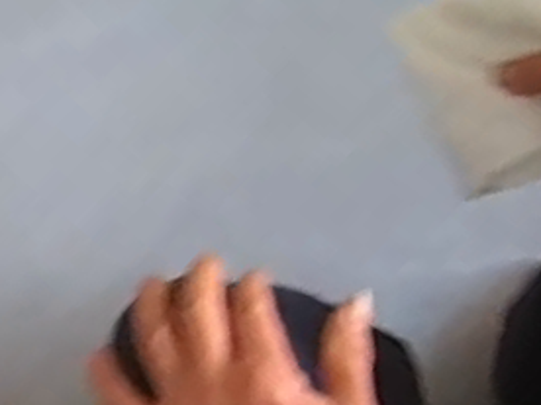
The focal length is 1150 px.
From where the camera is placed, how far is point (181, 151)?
108.8cm

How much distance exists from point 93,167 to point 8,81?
111mm

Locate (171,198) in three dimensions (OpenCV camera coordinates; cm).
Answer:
(-9.3, -0.4, 108.6)

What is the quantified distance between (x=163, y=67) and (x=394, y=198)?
0.258m

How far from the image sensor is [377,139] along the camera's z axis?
3.708 ft

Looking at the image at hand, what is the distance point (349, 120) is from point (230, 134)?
12.3cm

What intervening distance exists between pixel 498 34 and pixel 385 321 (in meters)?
0.453

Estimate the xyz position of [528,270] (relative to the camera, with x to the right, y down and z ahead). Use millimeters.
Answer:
(233, 62, 1041)

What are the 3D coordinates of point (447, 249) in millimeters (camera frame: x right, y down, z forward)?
(166, 44, 1080)

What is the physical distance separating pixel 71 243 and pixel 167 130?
14.1 cm

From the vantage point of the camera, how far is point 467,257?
1074mm

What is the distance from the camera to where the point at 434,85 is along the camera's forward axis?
69.2 cm

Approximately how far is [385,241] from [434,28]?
425 millimetres

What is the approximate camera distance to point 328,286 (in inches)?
42.67

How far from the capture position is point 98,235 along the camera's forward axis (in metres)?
1.100

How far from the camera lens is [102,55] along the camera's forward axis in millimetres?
1089

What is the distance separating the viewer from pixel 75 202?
3.582 ft

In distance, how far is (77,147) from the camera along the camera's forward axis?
107.6cm
